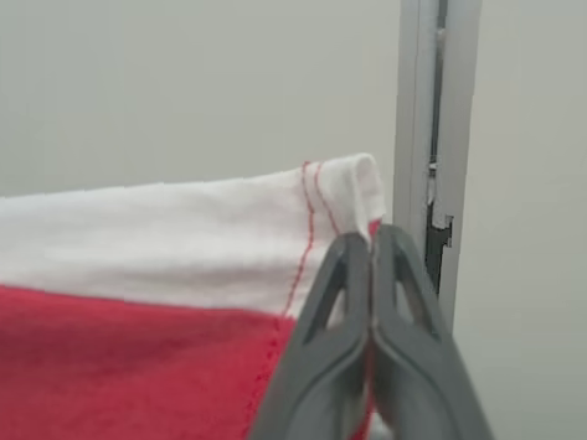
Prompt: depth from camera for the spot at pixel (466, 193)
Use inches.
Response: 23.5 inches

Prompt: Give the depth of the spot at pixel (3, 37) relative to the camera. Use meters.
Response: 0.770 meters

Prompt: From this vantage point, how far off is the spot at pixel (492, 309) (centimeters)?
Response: 61.8 centimeters

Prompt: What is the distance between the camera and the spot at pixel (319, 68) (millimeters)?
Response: 621 millimeters

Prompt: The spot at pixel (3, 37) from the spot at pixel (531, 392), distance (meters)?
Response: 0.736 meters

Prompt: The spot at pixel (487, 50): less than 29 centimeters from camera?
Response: no

